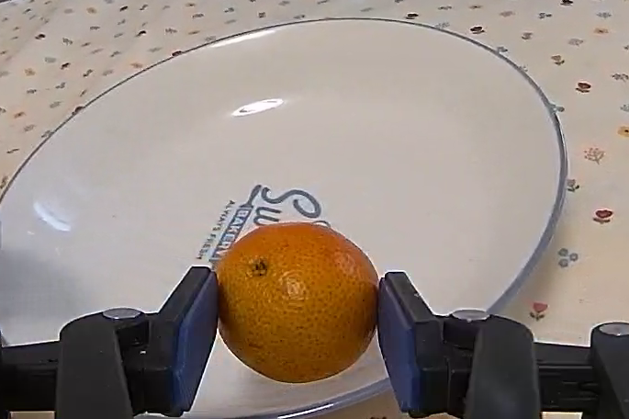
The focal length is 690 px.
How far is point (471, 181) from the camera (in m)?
0.233
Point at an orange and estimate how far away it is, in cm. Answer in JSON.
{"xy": [297, 301], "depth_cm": 13.2}
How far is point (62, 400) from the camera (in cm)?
7.1
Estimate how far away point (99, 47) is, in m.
0.450
